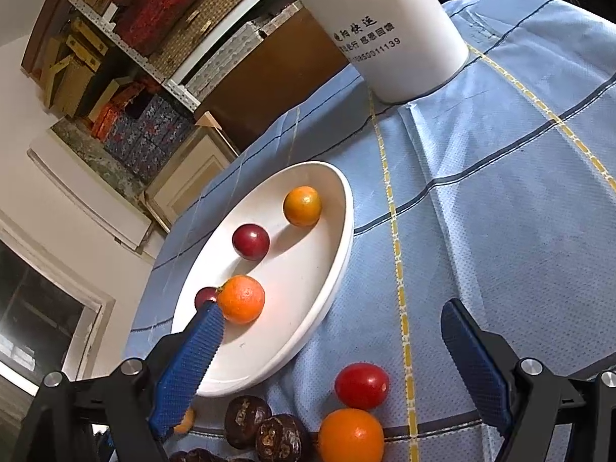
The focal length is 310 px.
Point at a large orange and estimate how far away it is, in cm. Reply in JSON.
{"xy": [240, 298], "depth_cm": 25.3}
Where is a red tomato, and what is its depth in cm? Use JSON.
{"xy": [361, 384], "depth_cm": 15.0}
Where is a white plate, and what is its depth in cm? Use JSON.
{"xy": [301, 271], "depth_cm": 27.2}
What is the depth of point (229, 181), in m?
0.62
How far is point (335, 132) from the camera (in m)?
0.42
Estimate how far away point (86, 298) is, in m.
1.09
